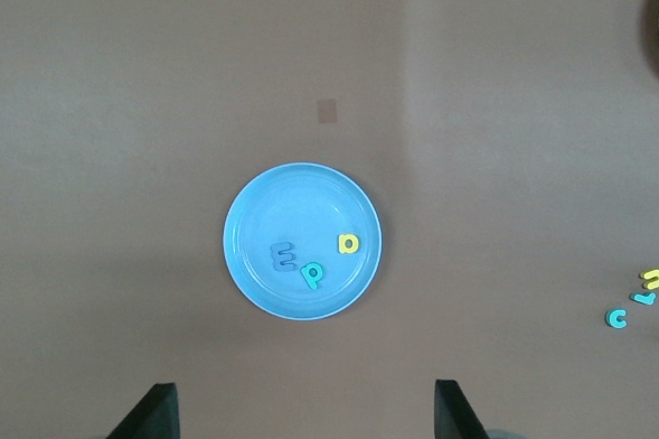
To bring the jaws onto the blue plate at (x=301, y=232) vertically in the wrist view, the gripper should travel 1.9 centimeters up.
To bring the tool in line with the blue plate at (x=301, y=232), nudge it left.
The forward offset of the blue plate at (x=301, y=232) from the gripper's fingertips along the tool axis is 39.5 centimeters.
